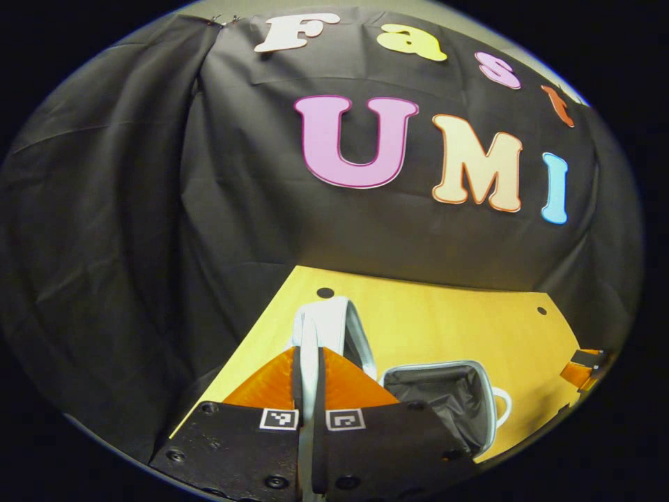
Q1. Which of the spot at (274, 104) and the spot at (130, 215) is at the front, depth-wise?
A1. spot at (130, 215)

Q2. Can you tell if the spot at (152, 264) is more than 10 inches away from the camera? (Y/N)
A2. Y.

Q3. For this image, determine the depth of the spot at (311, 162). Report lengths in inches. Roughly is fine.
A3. 23

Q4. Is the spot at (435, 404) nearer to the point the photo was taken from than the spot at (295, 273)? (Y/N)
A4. Y.

